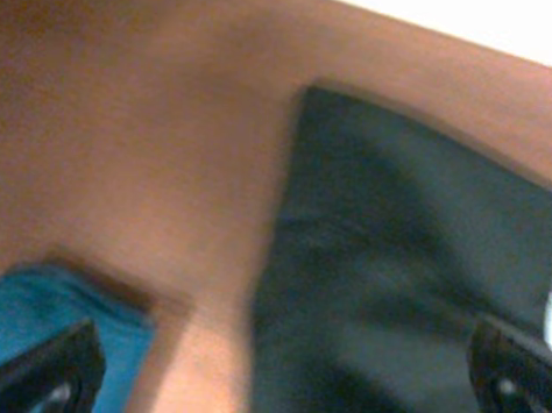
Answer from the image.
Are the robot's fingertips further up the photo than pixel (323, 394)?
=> yes
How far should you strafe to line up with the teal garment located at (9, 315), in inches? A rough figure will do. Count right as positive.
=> -10
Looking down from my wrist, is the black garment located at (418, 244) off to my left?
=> no
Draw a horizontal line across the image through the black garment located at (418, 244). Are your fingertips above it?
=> no
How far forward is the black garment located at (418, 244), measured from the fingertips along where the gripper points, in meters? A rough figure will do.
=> 0.26
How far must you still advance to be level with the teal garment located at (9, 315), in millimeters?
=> 200
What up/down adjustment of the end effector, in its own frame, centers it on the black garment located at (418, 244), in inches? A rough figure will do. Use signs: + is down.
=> 5
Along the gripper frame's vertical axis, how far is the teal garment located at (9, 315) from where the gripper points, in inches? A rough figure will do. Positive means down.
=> 7
